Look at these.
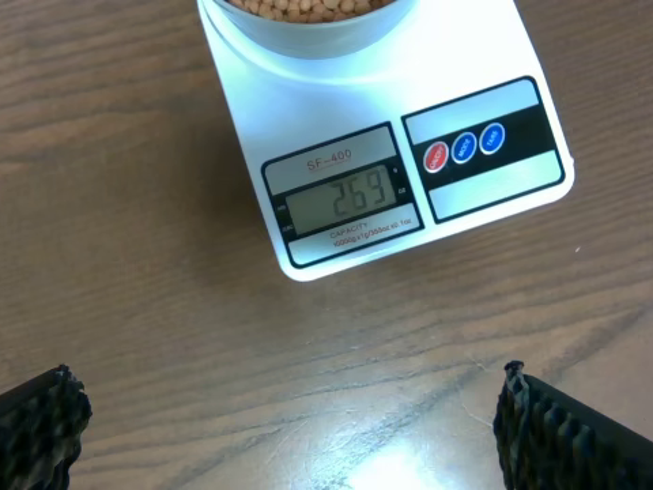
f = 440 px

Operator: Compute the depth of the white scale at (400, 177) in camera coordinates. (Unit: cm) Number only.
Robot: 22.0
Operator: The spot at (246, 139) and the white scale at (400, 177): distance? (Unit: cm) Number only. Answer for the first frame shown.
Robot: 7.8
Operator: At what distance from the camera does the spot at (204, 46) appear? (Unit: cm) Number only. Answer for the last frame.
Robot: 24.6
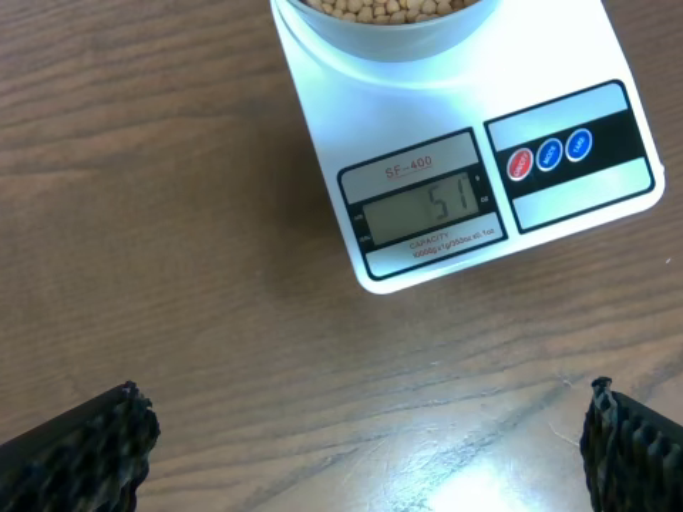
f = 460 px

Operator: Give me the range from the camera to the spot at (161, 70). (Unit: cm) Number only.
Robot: 26.1
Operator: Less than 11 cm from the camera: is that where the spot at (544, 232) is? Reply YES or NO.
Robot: NO
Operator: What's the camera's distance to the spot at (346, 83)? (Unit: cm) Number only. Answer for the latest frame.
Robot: 22.0
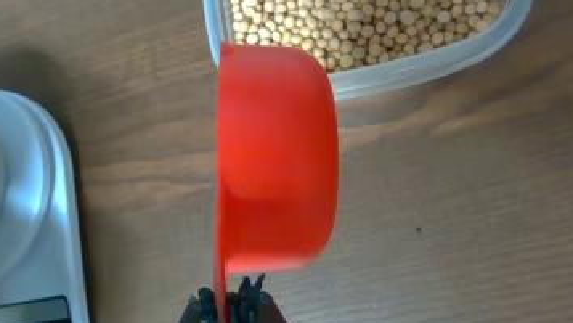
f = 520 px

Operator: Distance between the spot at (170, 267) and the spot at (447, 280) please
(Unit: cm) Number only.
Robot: 16.8
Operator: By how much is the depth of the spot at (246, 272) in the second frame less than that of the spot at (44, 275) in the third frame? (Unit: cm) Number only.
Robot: 9.1
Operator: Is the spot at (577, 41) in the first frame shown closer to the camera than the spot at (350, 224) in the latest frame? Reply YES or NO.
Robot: YES
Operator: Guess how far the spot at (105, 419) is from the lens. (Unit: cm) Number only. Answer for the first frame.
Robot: 22.3
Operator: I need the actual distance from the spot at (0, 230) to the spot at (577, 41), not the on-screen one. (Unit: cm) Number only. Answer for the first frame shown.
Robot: 33.4
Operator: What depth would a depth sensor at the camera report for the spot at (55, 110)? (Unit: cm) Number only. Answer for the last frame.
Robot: 37.8
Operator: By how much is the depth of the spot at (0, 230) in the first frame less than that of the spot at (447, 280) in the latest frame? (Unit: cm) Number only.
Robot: 7.2
